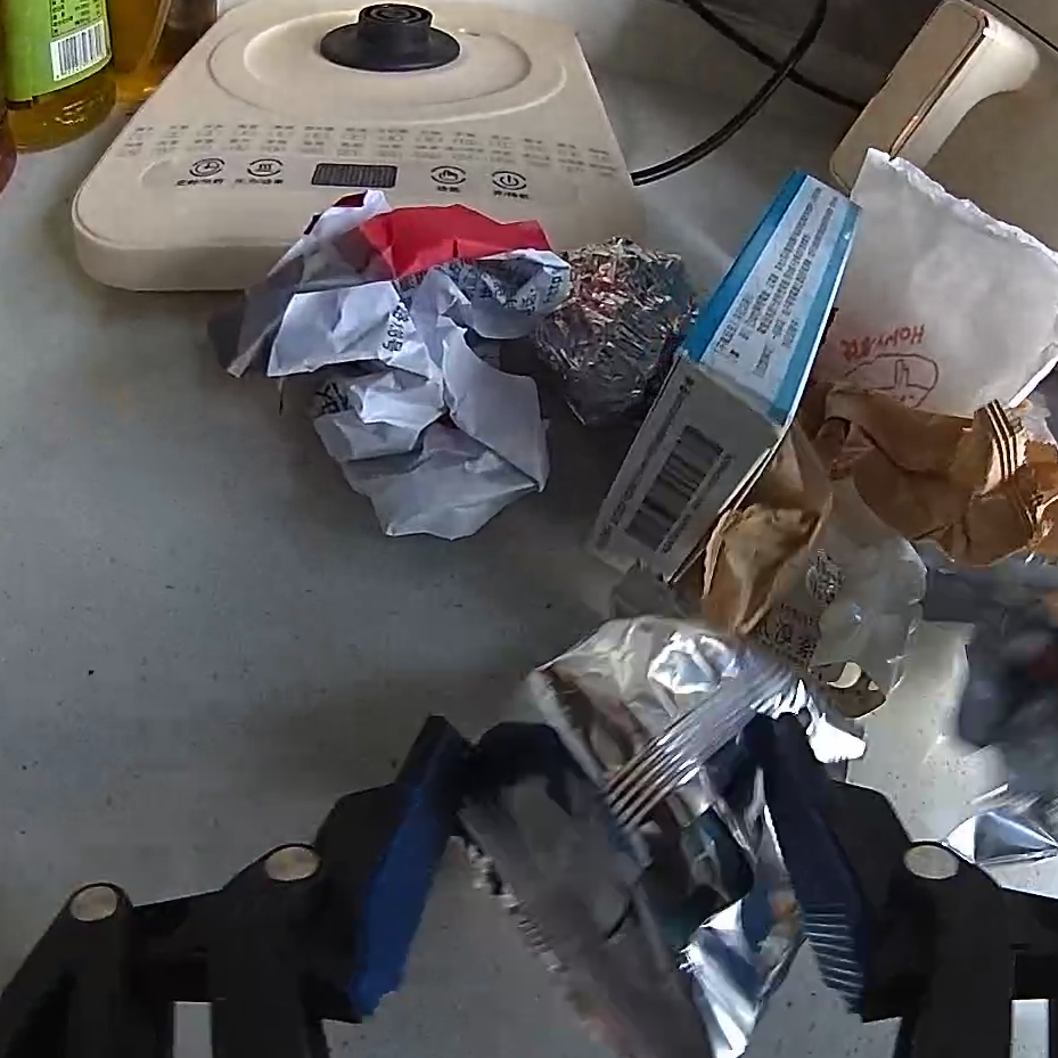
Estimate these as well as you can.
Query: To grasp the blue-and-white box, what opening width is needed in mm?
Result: 21 mm.
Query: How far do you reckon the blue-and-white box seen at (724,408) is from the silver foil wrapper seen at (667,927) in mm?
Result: 79 mm.
